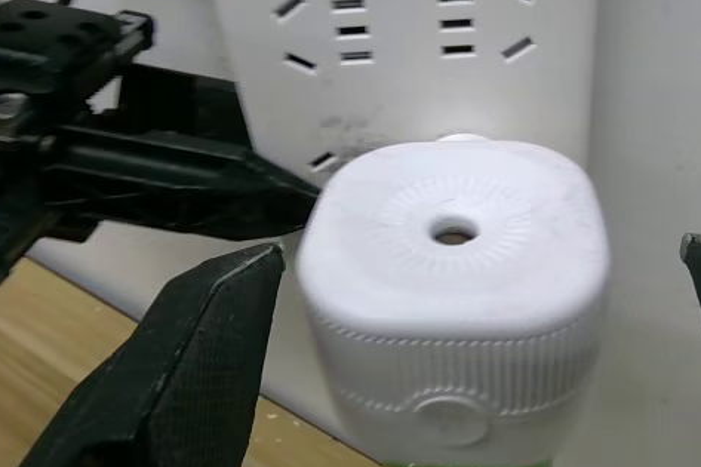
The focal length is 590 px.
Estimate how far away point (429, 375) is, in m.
0.094
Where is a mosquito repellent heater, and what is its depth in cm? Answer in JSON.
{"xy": [454, 258], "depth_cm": 10.1}
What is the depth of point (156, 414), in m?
0.060
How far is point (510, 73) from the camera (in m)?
0.137
